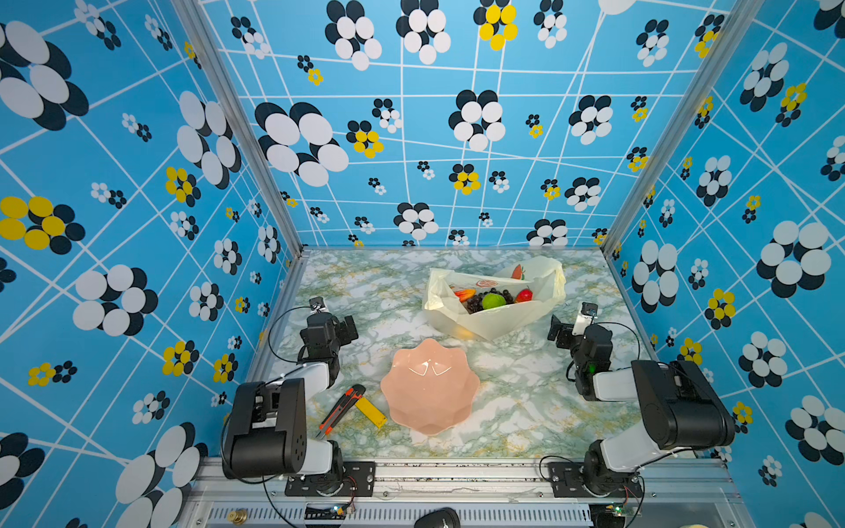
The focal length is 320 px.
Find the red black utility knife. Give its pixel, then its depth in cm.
(355, 392), 87.4 cm
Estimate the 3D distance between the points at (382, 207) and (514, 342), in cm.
62.9
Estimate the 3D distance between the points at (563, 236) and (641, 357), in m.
0.50
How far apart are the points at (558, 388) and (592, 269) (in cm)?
48.6
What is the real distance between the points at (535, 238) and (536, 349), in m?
0.46
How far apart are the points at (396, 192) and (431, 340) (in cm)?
51.1
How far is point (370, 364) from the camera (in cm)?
94.1
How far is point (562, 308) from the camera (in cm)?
106.2
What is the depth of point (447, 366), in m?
0.91
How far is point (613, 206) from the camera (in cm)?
112.3
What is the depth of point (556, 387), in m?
0.89
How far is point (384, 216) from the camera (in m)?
1.17
